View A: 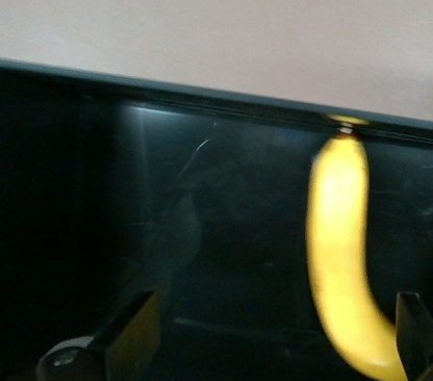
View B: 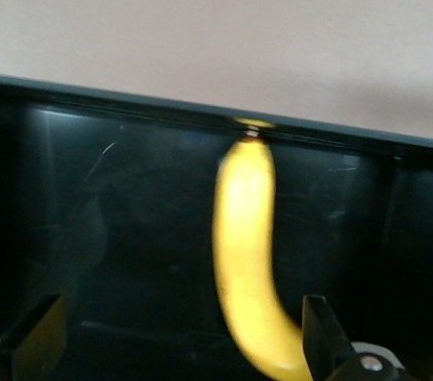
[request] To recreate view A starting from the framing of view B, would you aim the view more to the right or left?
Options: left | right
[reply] left
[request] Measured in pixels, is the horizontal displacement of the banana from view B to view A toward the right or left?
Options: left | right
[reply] right
